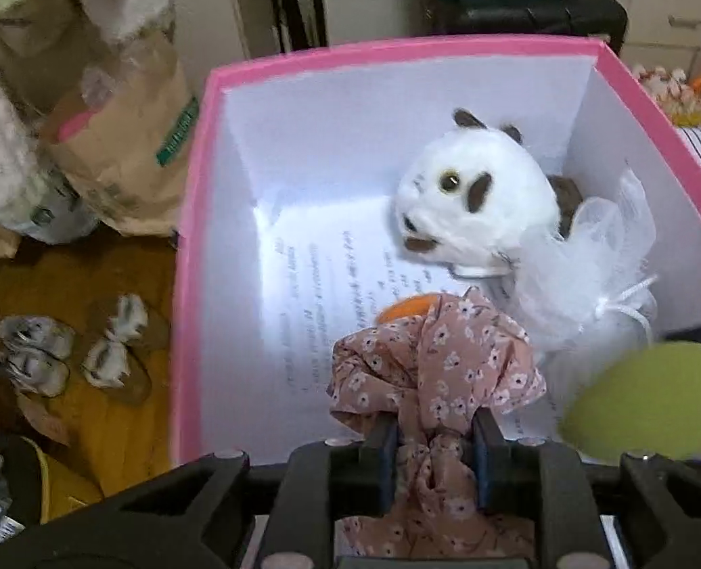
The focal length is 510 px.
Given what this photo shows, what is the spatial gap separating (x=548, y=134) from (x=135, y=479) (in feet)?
3.00

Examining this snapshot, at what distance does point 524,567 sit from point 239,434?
0.14 m

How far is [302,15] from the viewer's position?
3.397ft

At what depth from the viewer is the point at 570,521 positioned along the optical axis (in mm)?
65

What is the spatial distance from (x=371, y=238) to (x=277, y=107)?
9.1 centimetres

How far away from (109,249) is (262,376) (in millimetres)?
1083

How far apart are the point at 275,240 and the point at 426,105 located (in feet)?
0.37

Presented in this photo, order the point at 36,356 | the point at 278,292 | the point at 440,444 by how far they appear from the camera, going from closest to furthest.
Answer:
the point at 440,444 < the point at 278,292 < the point at 36,356

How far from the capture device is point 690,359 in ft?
0.37

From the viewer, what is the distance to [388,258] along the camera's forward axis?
27.6 centimetres

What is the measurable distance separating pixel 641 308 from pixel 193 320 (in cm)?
18.0

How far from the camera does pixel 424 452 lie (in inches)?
5.01

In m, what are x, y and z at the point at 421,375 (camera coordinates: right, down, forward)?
(0.019, 0.025, 0.137)

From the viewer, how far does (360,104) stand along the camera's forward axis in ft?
0.79

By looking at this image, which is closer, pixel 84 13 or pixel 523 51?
pixel 523 51

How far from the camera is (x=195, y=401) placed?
142 mm

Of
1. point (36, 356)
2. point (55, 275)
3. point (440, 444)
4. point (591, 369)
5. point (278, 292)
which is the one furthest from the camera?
point (55, 275)

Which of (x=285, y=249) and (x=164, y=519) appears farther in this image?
(x=285, y=249)

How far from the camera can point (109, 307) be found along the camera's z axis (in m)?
1.02

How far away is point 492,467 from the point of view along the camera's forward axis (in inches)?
3.85

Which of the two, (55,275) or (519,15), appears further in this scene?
(55,275)

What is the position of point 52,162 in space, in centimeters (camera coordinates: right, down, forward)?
(-56.3, -22.8, 80.2)

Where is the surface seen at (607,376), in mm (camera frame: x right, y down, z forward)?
(76, 27, 134)
